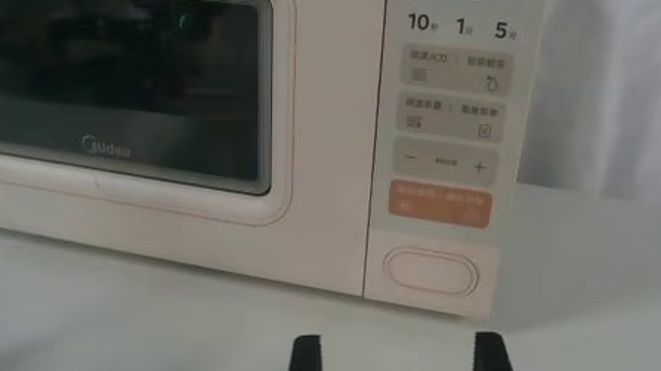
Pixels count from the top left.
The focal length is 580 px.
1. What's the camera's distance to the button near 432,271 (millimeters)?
Estimated at 354 mm.
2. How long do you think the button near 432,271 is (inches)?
I'd guess 2.2 in.
